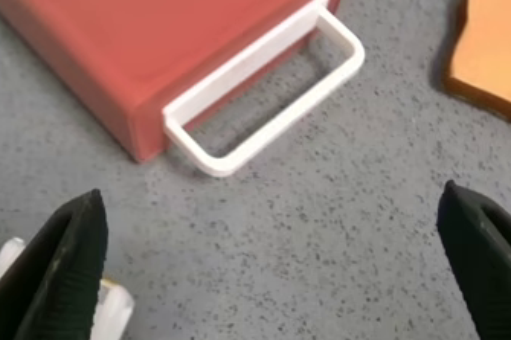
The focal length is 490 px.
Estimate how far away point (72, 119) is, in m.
0.360
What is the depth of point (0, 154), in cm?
34.6
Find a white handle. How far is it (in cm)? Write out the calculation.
Position in the image: (311, 17)
Opposite edges: (239, 54), (291, 126)
Span in the image = √((291 - 239)² + (126 - 54)²) = 89 px
True span ≈ 5.8 cm
Distance = focal length · true span / span in the image = 490 · 5.8 / 89 = 31.9 cm
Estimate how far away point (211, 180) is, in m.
0.353
